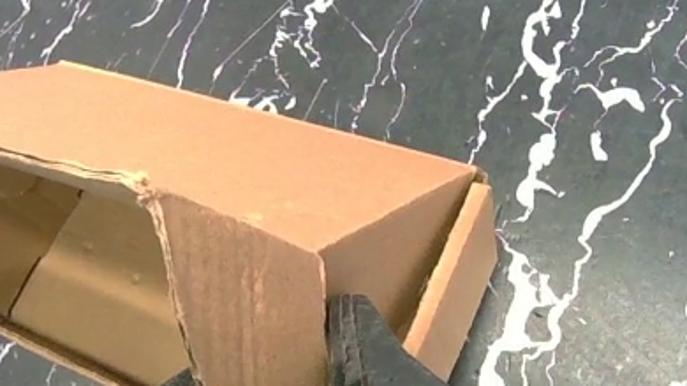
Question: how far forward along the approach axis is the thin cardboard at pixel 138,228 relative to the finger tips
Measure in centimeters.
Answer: About 9.6 cm along the axis.

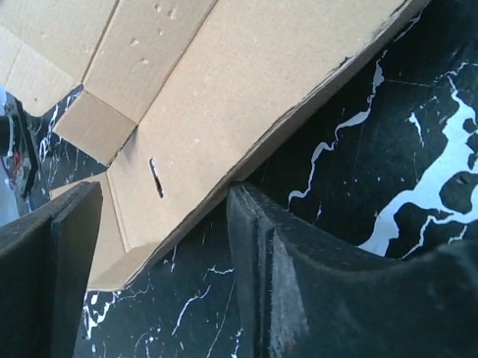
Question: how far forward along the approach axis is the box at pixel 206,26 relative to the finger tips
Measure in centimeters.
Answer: About 10.4 cm along the axis.

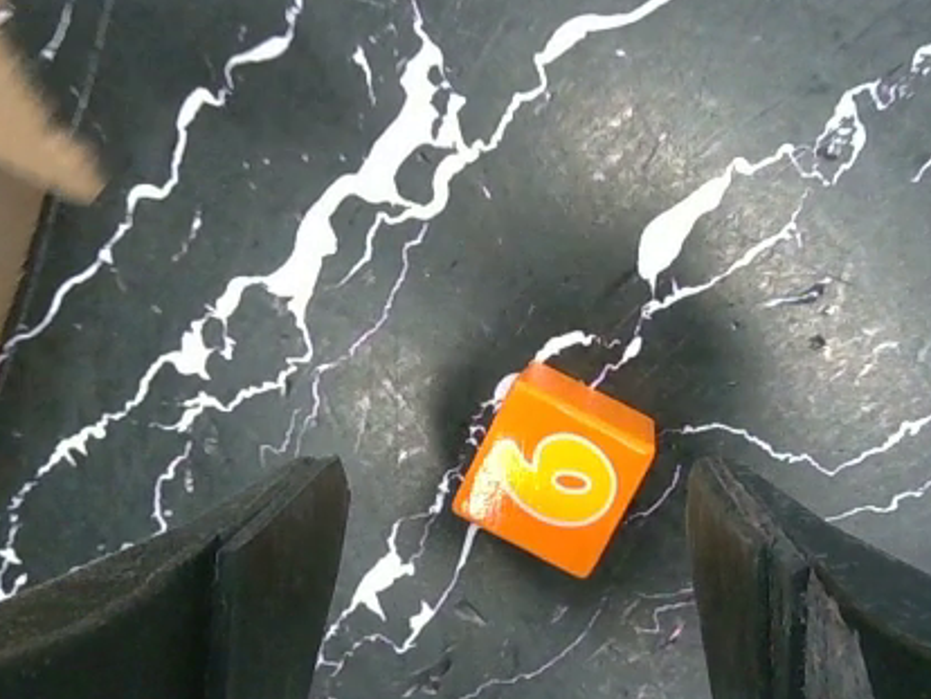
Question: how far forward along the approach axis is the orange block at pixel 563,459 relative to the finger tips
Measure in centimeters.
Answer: About 0.7 cm along the axis.

